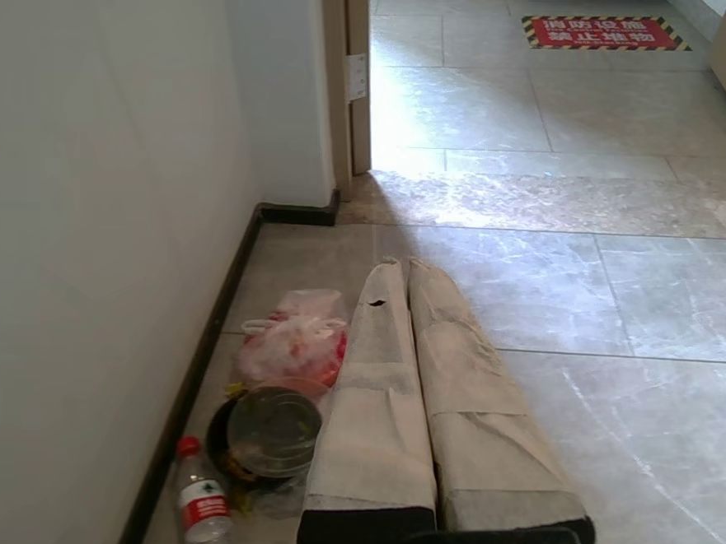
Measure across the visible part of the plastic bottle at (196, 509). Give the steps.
Actual span ≈ 6.7 cm
Edge pixels: (178, 513), (226, 504)
Span in pixels = √((226 − 178)² + (513 − 504)²) = 49 px
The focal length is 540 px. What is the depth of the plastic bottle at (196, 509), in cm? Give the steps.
Depth = focal length × actual span ÷ span in pixels = 540 × 6.7 ÷ 49 = 73.8 cm
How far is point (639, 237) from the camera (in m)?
1.21
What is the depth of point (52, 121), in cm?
53.3
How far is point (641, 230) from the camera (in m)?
1.23
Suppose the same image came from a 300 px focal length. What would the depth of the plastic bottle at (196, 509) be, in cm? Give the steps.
Depth = focal length × actual span ÷ span in pixels = 300 × 6.7 ÷ 49 = 41.0 cm
